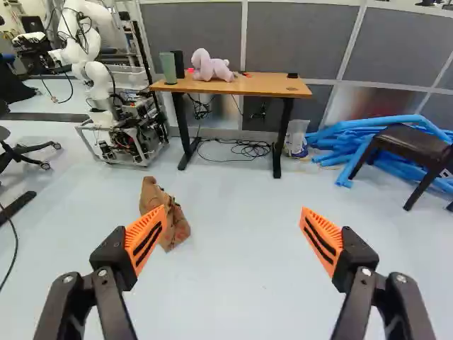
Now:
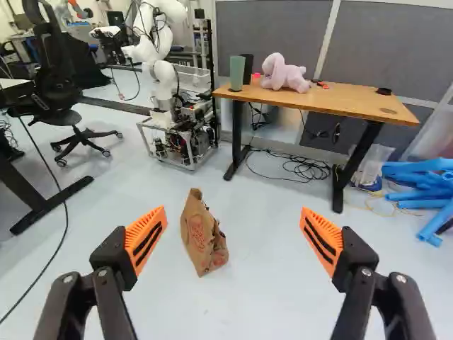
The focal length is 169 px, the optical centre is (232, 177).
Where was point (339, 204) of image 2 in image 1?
[278, 172]
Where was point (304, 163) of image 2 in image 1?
[249, 145]
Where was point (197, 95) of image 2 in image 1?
[137, 94]
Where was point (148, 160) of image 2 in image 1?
[95, 165]
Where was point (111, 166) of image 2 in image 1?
[54, 178]
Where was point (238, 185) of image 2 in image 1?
[193, 173]
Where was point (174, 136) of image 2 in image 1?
[119, 135]
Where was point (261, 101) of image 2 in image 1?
[195, 91]
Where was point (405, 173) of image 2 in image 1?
[322, 140]
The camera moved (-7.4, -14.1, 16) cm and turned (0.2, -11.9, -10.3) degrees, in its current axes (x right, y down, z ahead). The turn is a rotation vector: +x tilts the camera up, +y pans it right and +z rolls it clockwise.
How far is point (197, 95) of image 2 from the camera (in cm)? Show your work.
Same point in image 1: (137, 94)
Lens distortion: small
With the camera's turn undone = (137, 94) rotated by (-0.2, 11.9, 10.3) degrees = (193, 90)
Parallax in y = 90 - 95 = -5 px, too small to triangulate
Estimated depth ≈ 143.0 cm
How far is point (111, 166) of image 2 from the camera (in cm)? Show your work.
Same point in image 1: (54, 178)
Lens distortion: too large to triangulate
Estimated depth ≈ 160.4 cm
